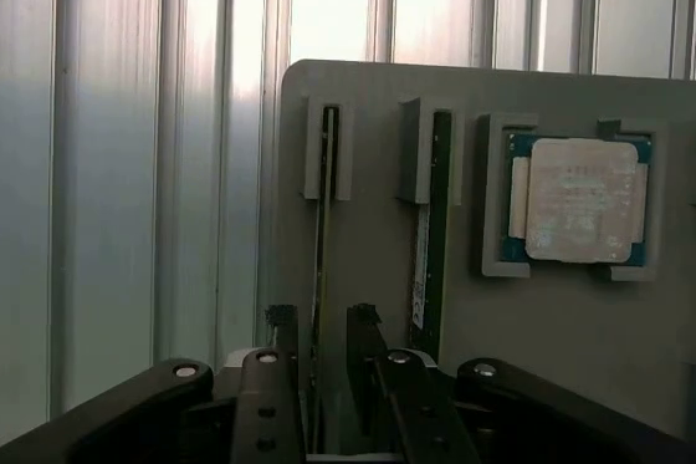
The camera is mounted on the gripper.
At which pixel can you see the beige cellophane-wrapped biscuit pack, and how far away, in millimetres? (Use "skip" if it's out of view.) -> skip
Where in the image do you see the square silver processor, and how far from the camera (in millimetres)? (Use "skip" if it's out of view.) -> x=579, y=198, 169 millimeters
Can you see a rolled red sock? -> No
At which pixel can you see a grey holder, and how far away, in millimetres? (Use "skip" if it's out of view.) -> x=379, y=289, 181 millimeters
